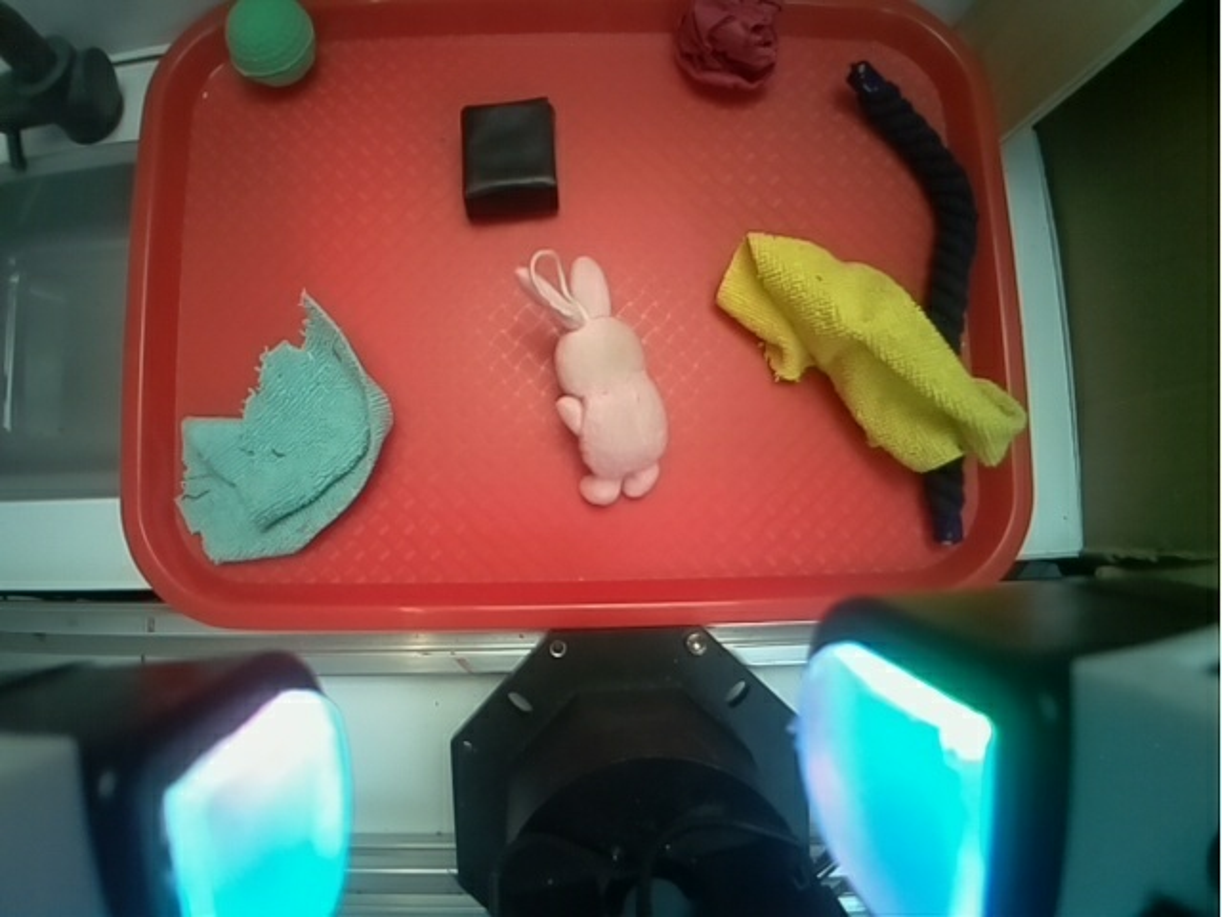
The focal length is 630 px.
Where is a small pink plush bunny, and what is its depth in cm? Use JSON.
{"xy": [608, 392], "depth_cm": 24.9}
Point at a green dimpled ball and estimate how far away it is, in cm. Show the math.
Pixel: (273, 39)
Edge pixels: (228, 43), (316, 43)
Size in pixels = 316 - 228 = 88 px
True size ≈ 4.0 cm
Distance = focal length * true size / size in pixels = 630 * 4.0 / 88 = 28.6 cm
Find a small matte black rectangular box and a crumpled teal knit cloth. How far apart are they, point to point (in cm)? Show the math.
Small matte black rectangular box: at (510, 157), depth ≈ 27.0 cm
Crumpled teal knit cloth: at (277, 440), depth ≈ 27.0 cm
Offset in the image plane ≈ 15.9 cm
Depth offset = 27.0 - 27.0 = 0.0 cm
Straight-line distance = sqrt(offset in the image plane^2 + depth offset^2) = sqrt(15.9^2 + 0.0^2) = 15.9 cm
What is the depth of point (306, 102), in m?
0.294
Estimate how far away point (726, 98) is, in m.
0.295
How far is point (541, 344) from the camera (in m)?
0.286
